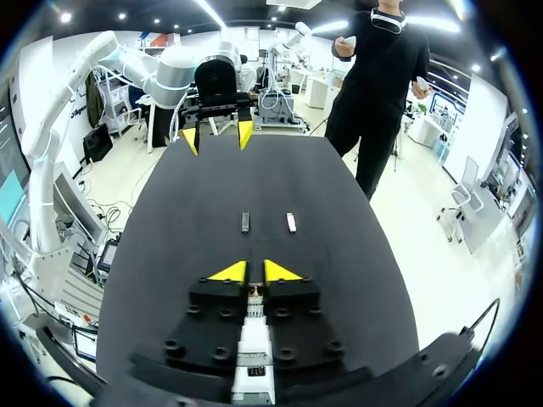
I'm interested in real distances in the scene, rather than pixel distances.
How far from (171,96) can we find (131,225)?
35.0 centimetres

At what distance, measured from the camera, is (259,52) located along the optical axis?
4.052 m

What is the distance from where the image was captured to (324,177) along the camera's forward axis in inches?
20.51

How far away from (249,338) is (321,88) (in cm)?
406.5

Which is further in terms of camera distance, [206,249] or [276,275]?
[206,249]

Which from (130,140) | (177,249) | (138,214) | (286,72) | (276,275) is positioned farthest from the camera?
(286,72)

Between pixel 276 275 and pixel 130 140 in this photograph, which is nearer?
pixel 276 275

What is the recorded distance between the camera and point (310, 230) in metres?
0.388

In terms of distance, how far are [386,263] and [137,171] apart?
236.8 centimetres

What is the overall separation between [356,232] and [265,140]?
0.474 m

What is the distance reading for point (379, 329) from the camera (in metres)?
0.214

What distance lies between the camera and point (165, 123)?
6.428 feet

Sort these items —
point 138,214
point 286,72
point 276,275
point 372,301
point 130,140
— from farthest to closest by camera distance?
point 286,72, point 130,140, point 138,214, point 372,301, point 276,275

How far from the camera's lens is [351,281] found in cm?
29.8

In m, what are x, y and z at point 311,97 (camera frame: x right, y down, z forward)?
(1.084, -2.180, 3.353)

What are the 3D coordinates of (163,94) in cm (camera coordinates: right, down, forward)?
(-24.9, -26.3, 34.8)

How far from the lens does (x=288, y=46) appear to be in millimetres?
1503

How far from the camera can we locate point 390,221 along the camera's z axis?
4.504 ft

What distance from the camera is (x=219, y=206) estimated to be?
0.436m

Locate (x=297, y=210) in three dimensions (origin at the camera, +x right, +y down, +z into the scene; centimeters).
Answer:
(8.6, 3.0, 42.9)

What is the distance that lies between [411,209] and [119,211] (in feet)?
10.062

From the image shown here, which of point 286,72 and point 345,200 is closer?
point 345,200

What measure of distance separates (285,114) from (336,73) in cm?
130.9
